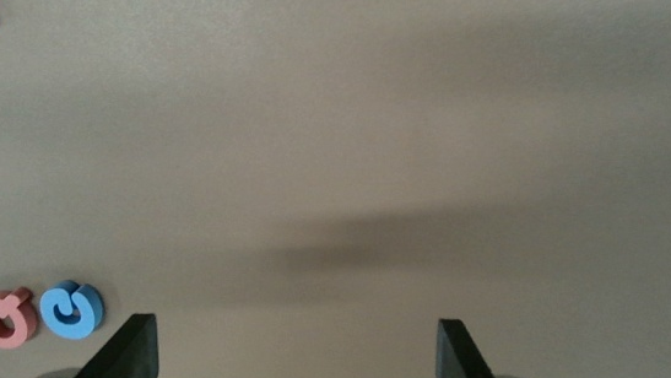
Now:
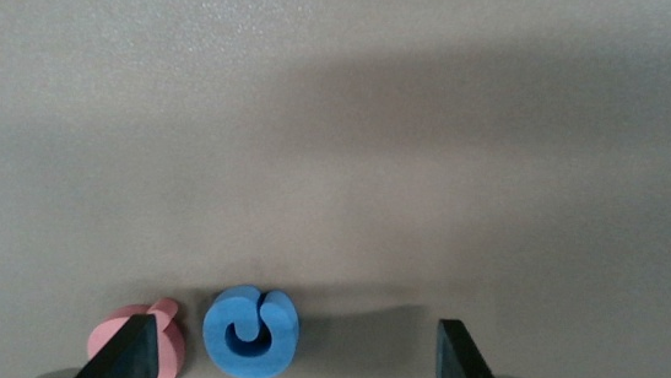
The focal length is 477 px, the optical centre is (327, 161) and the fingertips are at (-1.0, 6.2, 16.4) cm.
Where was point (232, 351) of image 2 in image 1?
[58, 321]
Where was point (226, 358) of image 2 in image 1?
[54, 325]
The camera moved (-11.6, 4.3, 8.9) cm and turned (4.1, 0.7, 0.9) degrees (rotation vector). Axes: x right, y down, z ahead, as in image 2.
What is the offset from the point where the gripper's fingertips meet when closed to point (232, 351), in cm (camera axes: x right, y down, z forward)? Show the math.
Same point in image 1: (58, 321)
Lens distortion: small
Corrected for the turn = (58, 321) rotated by (-4.1, -0.7, -0.9) degrees = (46, 366)
Parallax in x = 46 - 232 = -186 px
Pixels from centre = 46 - 327 = -281 px
Depth = (focal length * move right - pixels from centre * move ahead) / parallax = (477 * (-11.6) - (-281) * 8.9) / (-186) = (-5533.2 - (-2500.9)) / (-186) = -3032.3 / (-186) = 16.3 cm
Right of the camera = (x - centre x) * depth / focal length = (232 - 327) * 16.3 / 477 = -3.2 cm
Down from the camera = (y - centre y) * depth / focal length = (351 - 161) * 16.3 / 477 = 6.5 cm
From the fingertips = (right, down, depth) - fingertips = (-3.2, 6.5, 16.3) - (-1.0, 6.2, 16.4) = (-2.2, 0.3, -0.1) cm
Is that point where the fingertips would close? maybe
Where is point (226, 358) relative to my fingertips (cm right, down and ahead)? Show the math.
Same point in image 1: (54, 325)
Lens distortion: small
Corrected for the turn = (54, 325) rotated by (-4.1, -0.7, -0.9) degrees = (41, 370)
Parallax in x = 41 - 226 = -185 px
Pixels from centre = 41 - 327 = -286 px
Depth = (focal length * move right - pixels from centre * move ahead) / parallax = (477 * (-11.6) - (-286) * 8.9) / (-185) = (-5533.2 - (-2545.4)) / (-185) = -2987.8 / (-185) = 16.2 cm
Right of the camera = (x - centre x) * depth / focal length = (226 - 327) * 16.2 / 477 = -3.4 cm
Down from the camera = (y - centre y) * depth / focal length = (358 - 161) * 16.2 / 477 = 6.7 cm
From the fingertips = (right, down, depth) - fingertips = (-3.4, 6.7, 16.2) - (-1.0, 6.2, 16.4) = (-2.4, 0.5, -0.2) cm
Is that point where the fingertips would close? maybe
